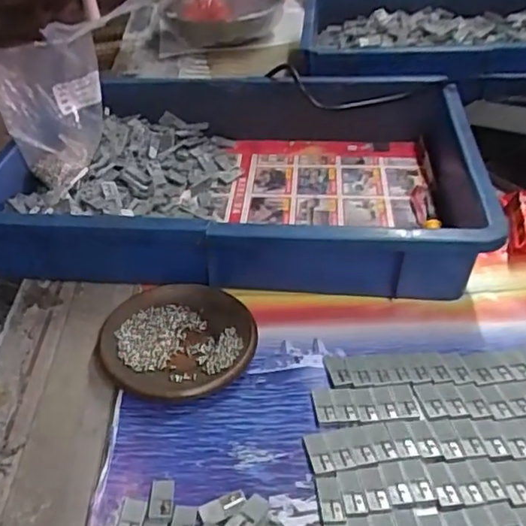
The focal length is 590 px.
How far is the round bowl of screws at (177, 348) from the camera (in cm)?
44.2
